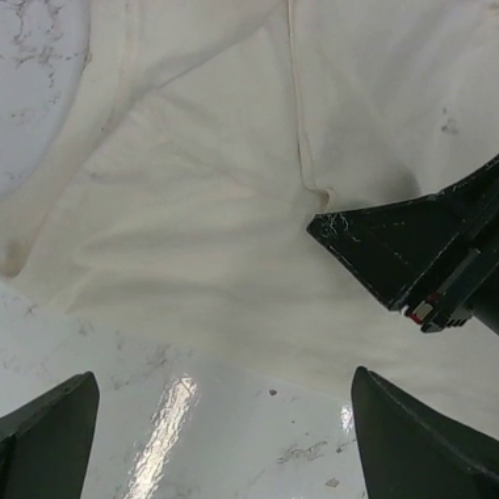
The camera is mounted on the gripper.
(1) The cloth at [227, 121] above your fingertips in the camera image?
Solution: Yes.
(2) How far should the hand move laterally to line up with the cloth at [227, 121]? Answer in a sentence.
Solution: The lateral shift required before the jaws line up with the cloth at [227, 121] is 0.2 cm right.
